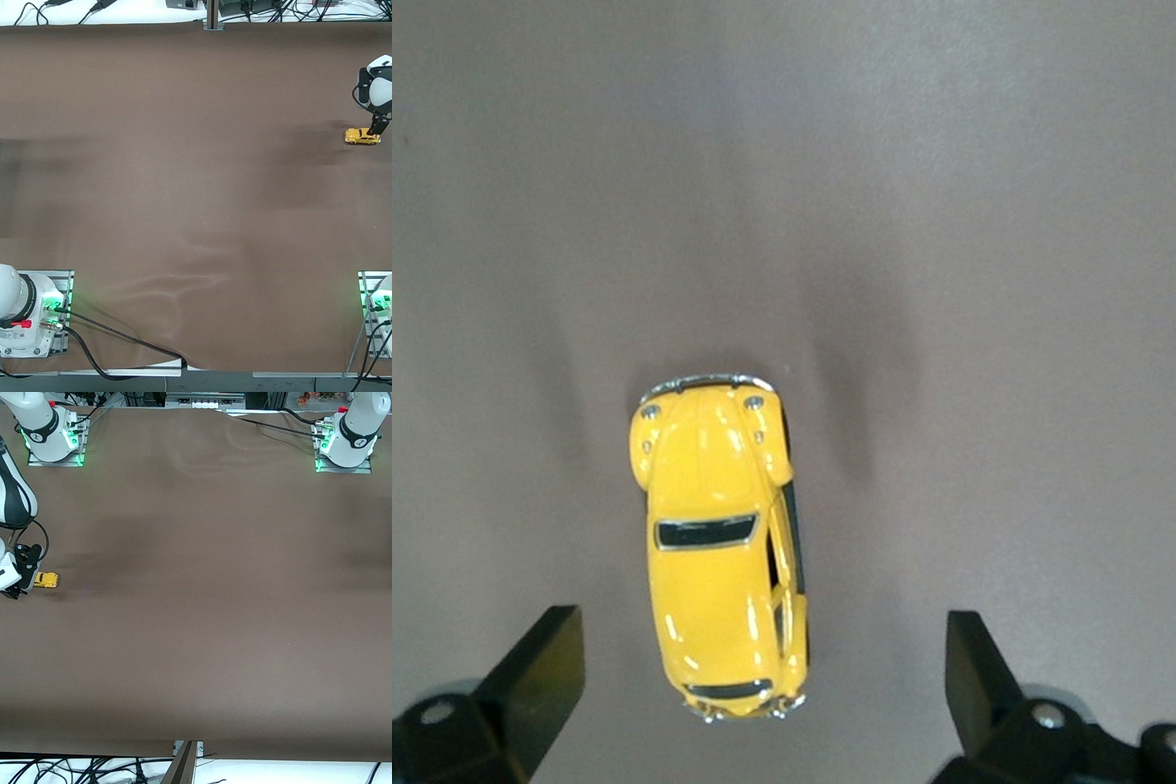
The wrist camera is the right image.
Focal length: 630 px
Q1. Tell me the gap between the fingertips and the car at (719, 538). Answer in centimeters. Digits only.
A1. 2.7

